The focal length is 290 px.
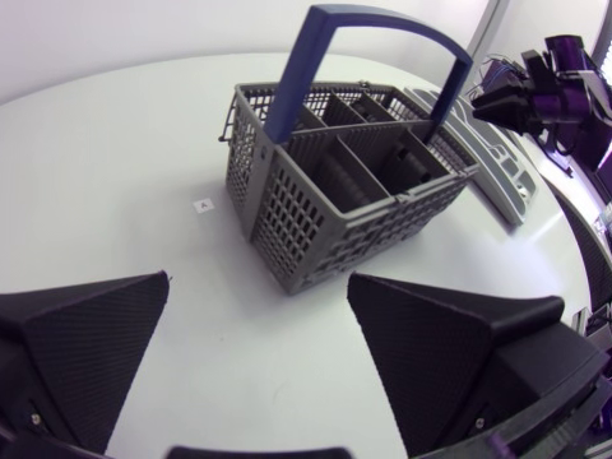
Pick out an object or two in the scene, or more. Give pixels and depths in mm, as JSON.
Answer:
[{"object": "basket", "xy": [353, 172], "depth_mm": 210}]

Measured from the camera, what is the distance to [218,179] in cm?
30.1

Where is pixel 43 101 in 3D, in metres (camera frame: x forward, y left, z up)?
(0.288, 0.416, 0.205)

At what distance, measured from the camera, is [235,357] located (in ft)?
0.66

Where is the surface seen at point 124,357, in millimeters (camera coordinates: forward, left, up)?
(66, 51, -39)

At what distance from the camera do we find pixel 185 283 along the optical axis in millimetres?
223

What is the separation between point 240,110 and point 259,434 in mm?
248

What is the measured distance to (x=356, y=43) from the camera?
74.3cm

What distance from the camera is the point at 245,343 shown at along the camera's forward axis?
0.694 ft

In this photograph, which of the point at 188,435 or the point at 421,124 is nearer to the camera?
the point at 188,435

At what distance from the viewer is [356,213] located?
0.16m

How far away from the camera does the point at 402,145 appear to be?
0.904 feet

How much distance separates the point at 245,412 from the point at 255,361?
0.139 ft

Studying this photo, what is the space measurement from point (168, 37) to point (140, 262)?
46.1 centimetres

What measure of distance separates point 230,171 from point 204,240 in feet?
0.23

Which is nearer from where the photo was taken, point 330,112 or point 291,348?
point 291,348

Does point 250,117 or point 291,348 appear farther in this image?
point 291,348

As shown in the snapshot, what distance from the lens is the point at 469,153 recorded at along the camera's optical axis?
271mm
